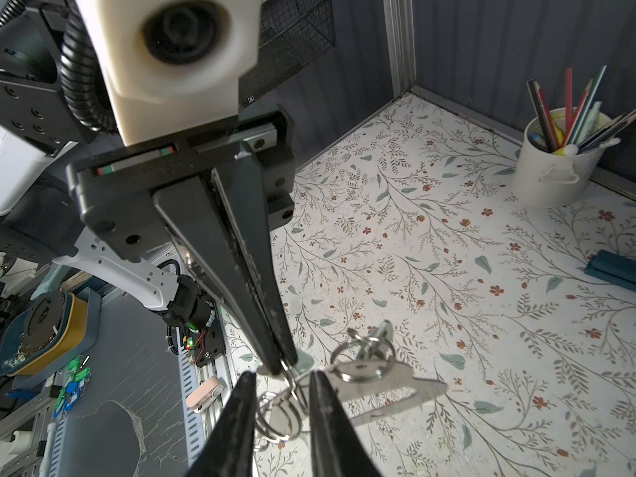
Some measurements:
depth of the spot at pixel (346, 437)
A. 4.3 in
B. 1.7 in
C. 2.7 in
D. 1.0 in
C. 2.7 in
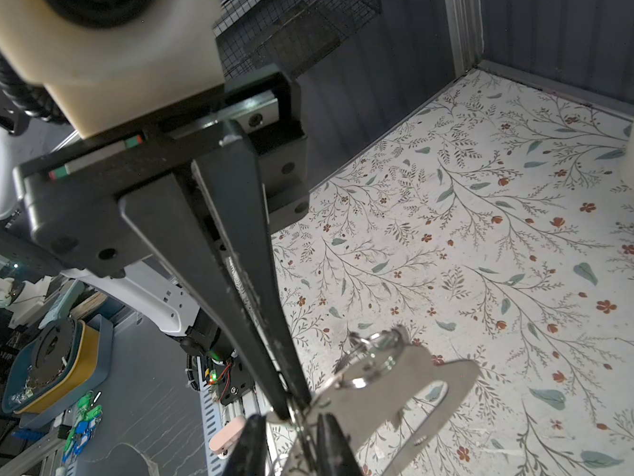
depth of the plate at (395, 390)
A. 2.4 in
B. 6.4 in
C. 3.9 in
C. 3.9 in
